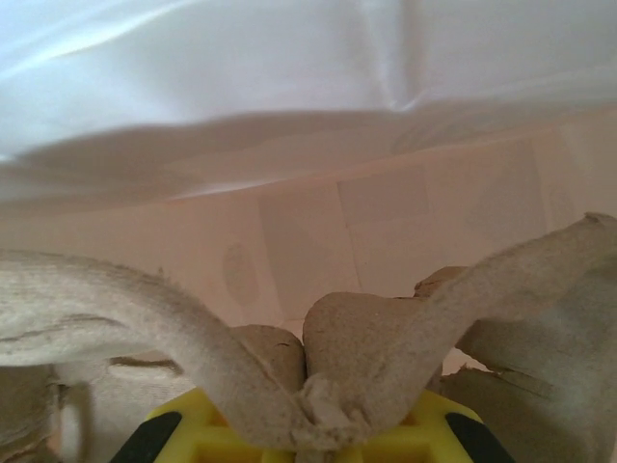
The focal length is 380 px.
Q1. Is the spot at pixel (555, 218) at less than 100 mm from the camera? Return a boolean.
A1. false

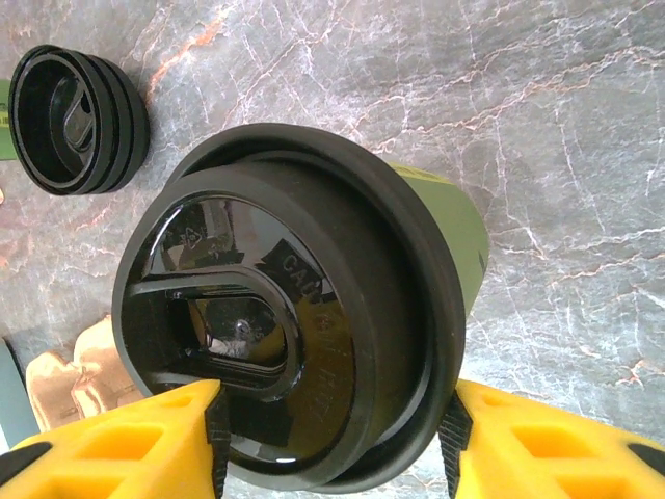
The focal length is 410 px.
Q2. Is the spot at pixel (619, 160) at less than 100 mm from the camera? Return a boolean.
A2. false

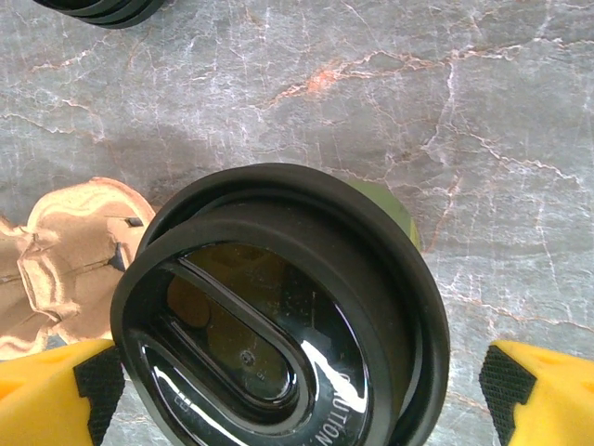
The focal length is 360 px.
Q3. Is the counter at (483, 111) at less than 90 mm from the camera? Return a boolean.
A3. false

